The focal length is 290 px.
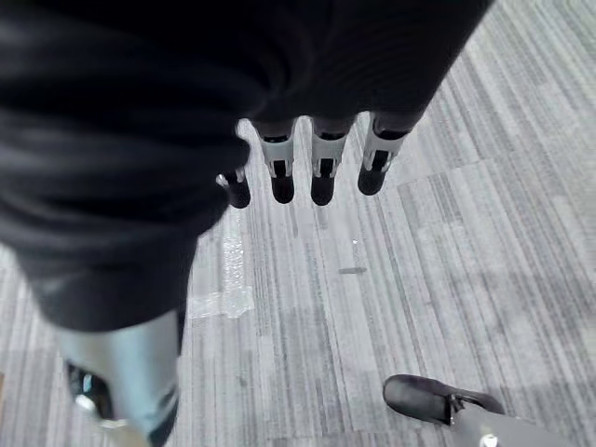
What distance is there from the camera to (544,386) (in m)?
0.48

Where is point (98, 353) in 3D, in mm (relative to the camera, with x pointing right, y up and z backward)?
(-78, -49, -124)

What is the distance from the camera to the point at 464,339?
541mm

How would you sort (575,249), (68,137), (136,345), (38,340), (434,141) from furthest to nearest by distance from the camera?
(38,340) → (434,141) → (575,249) → (136,345) → (68,137)

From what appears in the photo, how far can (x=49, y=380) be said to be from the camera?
0.87 m

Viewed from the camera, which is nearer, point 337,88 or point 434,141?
point 337,88

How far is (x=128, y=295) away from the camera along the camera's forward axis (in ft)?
0.39

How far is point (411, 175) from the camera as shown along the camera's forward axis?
2.186 ft

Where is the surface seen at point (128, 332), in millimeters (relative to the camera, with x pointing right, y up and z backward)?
(-65, -40, -124)

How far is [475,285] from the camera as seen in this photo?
22.08 inches

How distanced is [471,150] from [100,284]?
2.443ft

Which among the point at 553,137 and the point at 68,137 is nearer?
the point at 68,137

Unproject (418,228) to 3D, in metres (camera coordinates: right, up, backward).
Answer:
(0.287, 0.019, -0.624)

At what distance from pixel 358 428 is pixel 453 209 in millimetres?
470

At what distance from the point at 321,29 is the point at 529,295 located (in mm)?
633

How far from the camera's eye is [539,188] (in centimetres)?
57.8

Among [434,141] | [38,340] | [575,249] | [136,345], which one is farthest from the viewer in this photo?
[38,340]

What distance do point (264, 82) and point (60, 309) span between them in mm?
116

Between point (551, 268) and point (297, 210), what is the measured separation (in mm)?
505

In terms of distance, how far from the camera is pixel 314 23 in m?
0.10

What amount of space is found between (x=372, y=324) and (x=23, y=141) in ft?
1.94

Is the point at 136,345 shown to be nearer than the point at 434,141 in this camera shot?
Yes

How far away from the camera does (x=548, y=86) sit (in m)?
0.63
